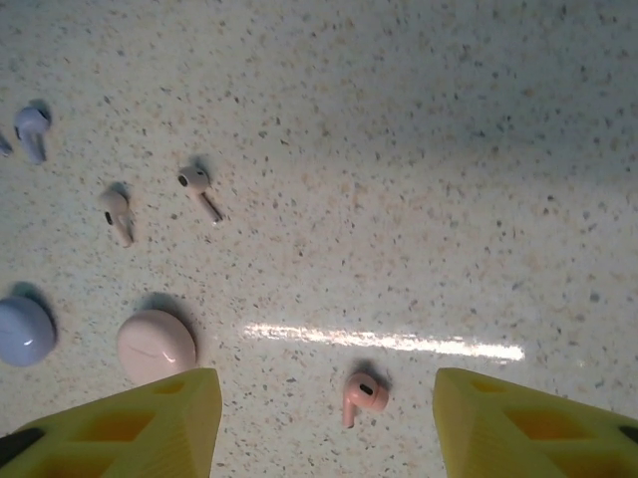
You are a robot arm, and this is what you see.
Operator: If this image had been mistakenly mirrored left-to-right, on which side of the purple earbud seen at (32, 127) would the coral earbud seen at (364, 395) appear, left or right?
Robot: left
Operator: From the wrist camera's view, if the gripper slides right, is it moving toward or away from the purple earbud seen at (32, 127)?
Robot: away from
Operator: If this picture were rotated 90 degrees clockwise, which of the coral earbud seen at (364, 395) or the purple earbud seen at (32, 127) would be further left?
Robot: the coral earbud
